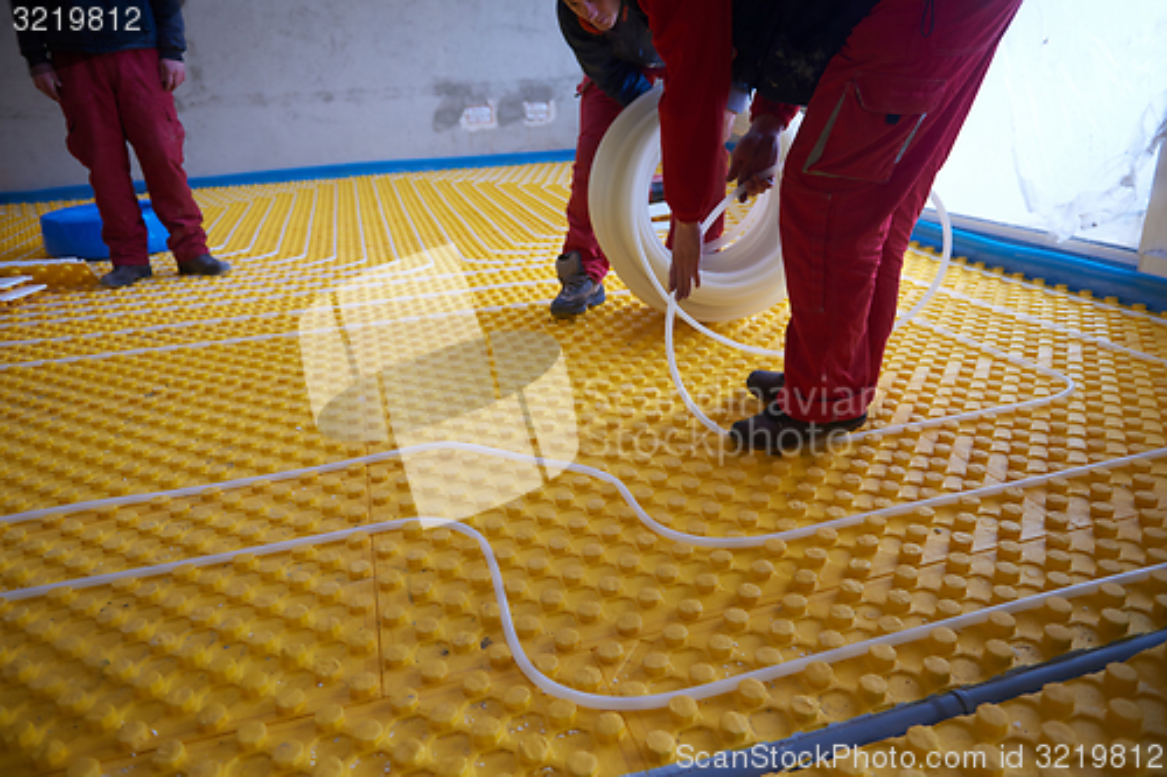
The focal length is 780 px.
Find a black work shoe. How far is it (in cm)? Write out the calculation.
Position in the image: (787, 430)
Edge pixels: (729, 435), (864, 423)
Size in the image = √((864 - 729)² + (435 - 423)²) = 136 px
Real size ≈ 29.4 cm
Distance = focal length × real size / size in the image = 780 × 29.4 / 136 = 168.6 cm
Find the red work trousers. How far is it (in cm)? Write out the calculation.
Position in the image: (152, 136)
Edge pixels: (96, 54), (178, 260)
Size in the image = √((178 - 96)² + (260 - 54)²) = 222 px
Real size ≈ 83.8 cm
Distance = focal length × real size / size in the image = 780 × 83.8 / 222 = 294.4 cm
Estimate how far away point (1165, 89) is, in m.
2.25
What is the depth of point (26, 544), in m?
1.50
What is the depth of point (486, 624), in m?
1.28
